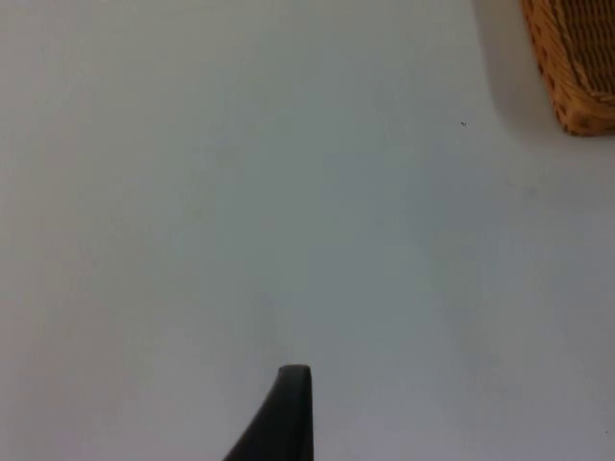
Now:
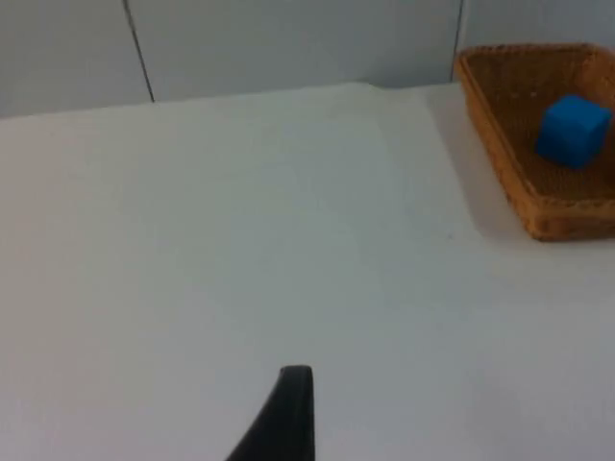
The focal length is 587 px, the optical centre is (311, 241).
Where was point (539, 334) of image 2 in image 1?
[559, 264]
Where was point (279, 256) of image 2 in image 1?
[247, 146]
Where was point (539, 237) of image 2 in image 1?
[572, 131]
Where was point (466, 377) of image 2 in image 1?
[469, 320]
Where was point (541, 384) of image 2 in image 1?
[554, 330]
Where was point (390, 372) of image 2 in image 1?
[381, 311]
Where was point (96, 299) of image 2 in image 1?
[14, 199]
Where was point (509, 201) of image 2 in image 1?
[542, 74]
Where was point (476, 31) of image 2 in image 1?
out of view
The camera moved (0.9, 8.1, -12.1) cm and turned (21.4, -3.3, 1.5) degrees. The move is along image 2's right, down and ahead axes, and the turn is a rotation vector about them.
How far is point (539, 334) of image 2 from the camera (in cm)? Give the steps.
Same point in image 1: (559, 264)
Lens distortion: small
With the camera's turn undone = (559, 264) rotated by (-21.4, 3.3, -1.5) degrees = (629, 494)
Parallax in y = 494 - 334 = 160 px
Pixels from centre = 494 - 241 = 253 px
Depth = (focal length * move down - pixels from centre * move ahead) / parallax = (587 * 8.1 - 253 * (-12.1)) / 160 = (4754.7 - (-3061.3)) / 160 = 7816 / 160 = 48.9 cm
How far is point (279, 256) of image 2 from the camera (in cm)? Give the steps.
Same point in image 1: (247, 146)
Lens distortion: small
With the camera's turn undone = (247, 146) rotated by (-21.4, 3.3, -1.5) degrees = (281, 369)
Parallax in y = 369 - 256 = 113 px
Pixels from centre = 369 - 241 = 128 px
Depth = (focal length * move down - pixels from centre * move ahead) / parallax = (587 * 8.1 - 128 * (-12.1)) / 113 = (4754.7 - (-1548.8)) / 113 = 6303.5 / 113 = 55.8 cm
